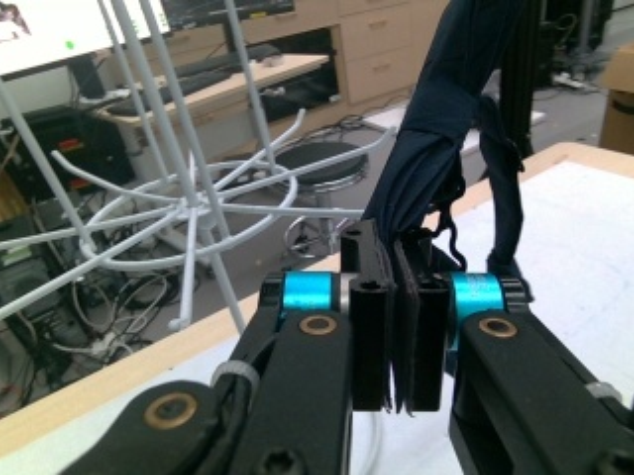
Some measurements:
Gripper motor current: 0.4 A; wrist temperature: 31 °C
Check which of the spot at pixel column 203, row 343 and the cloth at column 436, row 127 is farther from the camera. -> the spot at pixel column 203, row 343
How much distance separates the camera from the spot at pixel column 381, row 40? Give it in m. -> ~2.89 m
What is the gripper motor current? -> 0.4 A
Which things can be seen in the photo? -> There is a black gripper, dark navy fabric, a pale metal rack, a round stool, a desk with a keyboard, a screen, drawers, cables and a cardboard box.
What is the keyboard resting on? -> The keyboard is on a wooden desk.
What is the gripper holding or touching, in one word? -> Fabric
